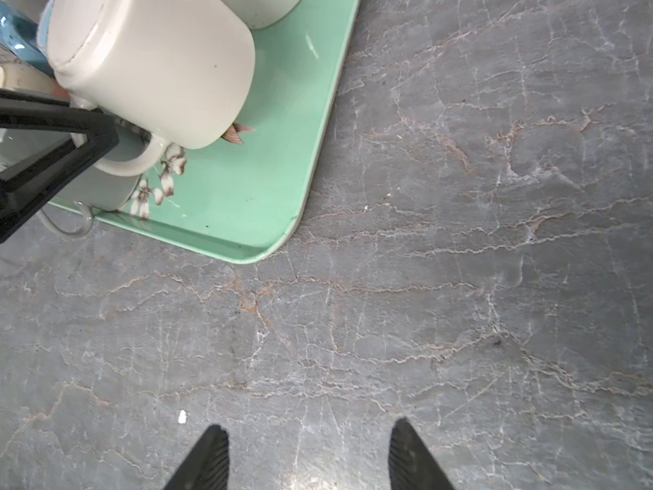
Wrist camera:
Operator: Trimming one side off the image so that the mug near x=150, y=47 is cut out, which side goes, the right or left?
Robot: Left
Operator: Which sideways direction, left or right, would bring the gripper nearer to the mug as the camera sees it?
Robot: Left
